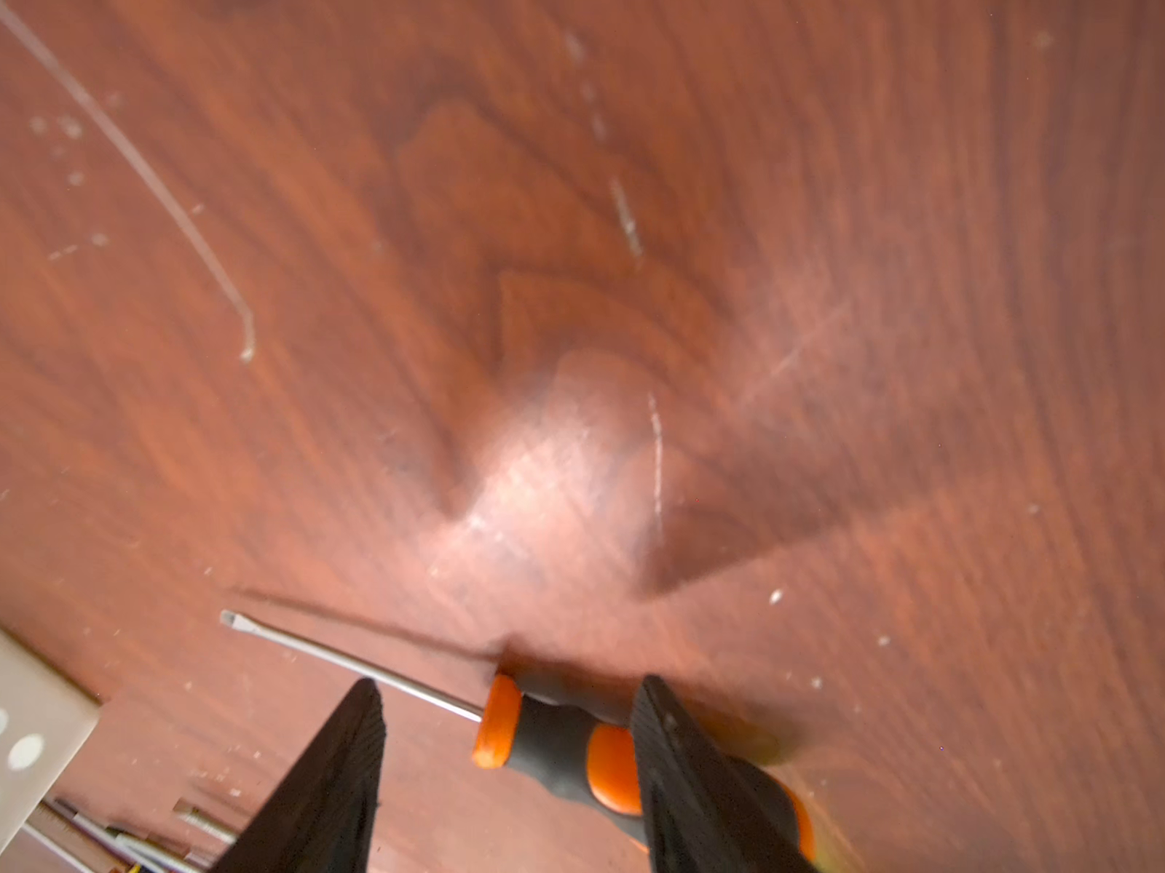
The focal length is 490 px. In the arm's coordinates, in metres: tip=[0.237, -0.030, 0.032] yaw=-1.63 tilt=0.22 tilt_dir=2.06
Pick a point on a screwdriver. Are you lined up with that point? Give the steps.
Screwdriver: pixel (556, 744)
Going straight down, the gripper lands at: (522, 608)
Error right in the picture ≈ 0.011 m
Error up in the picture ≈ -0.021 m
Picture right, in the arm's axes = (cos(yaw), sin(yaw)) = (cos(-1.63), sin(-1.63)) = (-0.059, -0.998)
Picture up, in the arm's axes = (-sin(yaw), cos(yaw)) = (0.998, -0.059)
Move = error right × picture right + error up × picture up = 0.011 × (-0.059, -0.998) + (-0.021) × (0.998, -0.059) = (-0.022, -0.010) m
Target = tip + move = (0.237, -0.030) + (-0.022, -0.010) = (0.215, -0.040) m
Distance to move = √((-0.022)² + (-0.010)²) = 0.024 m
Lined up (within 0.02 m)? 0.024 ≥ 0.02, so no
